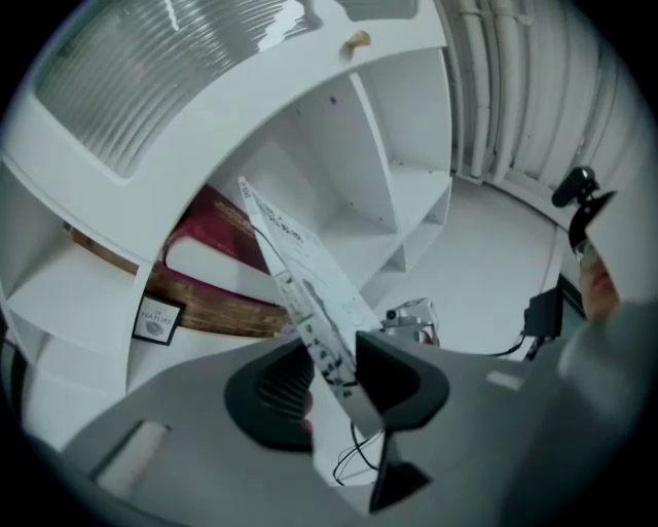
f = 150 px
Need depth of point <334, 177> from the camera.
~42.9 centimeters
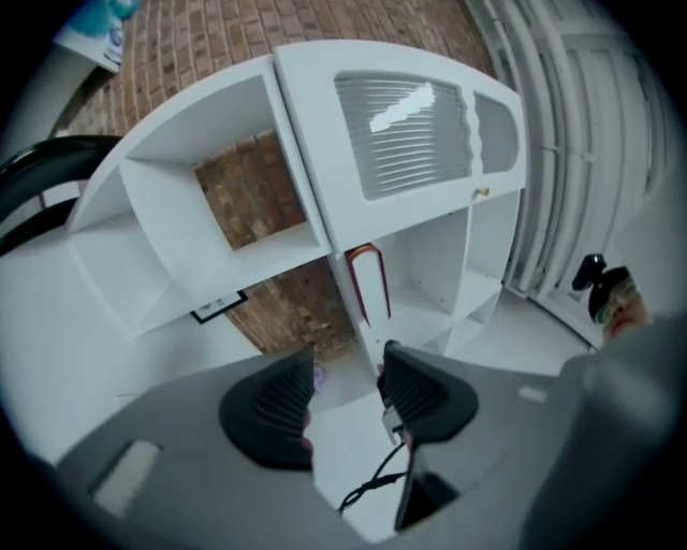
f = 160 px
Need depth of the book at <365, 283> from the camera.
~26.6 centimeters
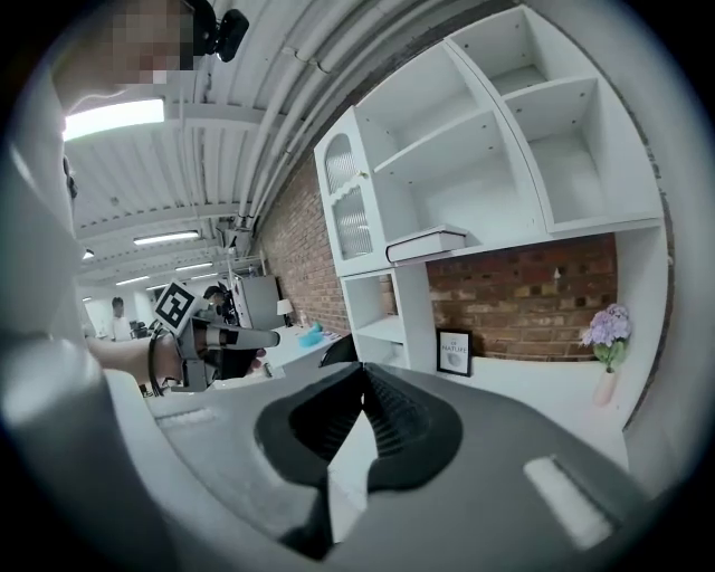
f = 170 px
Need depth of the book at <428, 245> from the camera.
~43.6 centimeters
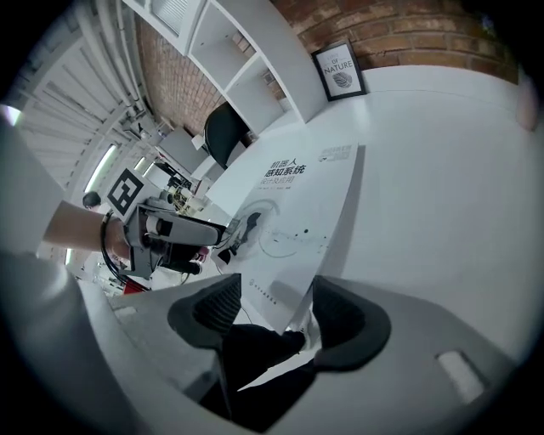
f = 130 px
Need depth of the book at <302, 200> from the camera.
~17.1 centimeters
